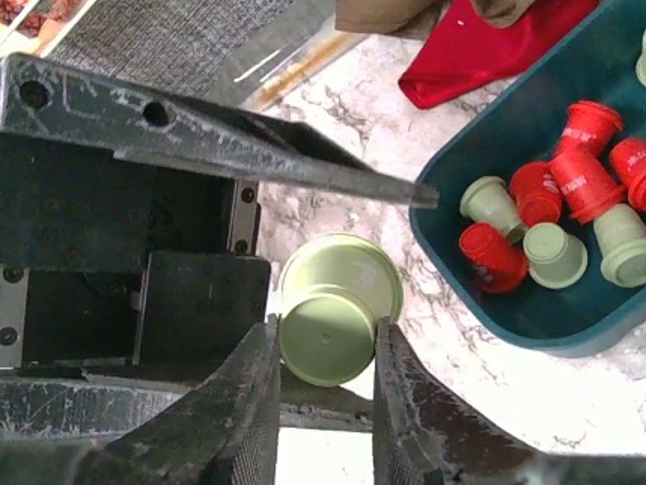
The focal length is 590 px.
The spot at <110, 226> vs the spot at <286, 33>, which is nearer the lens?
Of the spot at <110, 226> and the spot at <286, 33>, the lower depth value goes to the spot at <110, 226>.

The spot at <457, 277> vs the spot at <83, 142>, which is nearer the lens?
Of the spot at <457, 277> and the spot at <83, 142>, the lower depth value goes to the spot at <83, 142>.

Can you tell if the spot at <639, 357> is more than 30 in away from the camera? Write 1 for yes and 0 for no.
0

How far is the spot at <639, 357> located from the spot at <586, 152>?
The estimated distance from the spot at <586, 152> to the spot at <639, 357> is 5.0 in.

Less than 7.2 in from the camera: is that where the spot at <586, 152> is? Write 1 for yes and 0 for no.
0

Work out how far the spot at <83, 142> is from the spot at <110, 226>.
Taking depth into account, the spot at <83, 142> and the spot at <110, 226> are 1.2 in apart.

Estimate how far the spot at <457, 277> lies from the spot at <286, 33> in the physical scene.
The spot at <457, 277> lies at a distance from the spot at <286, 33> of about 14.8 in.

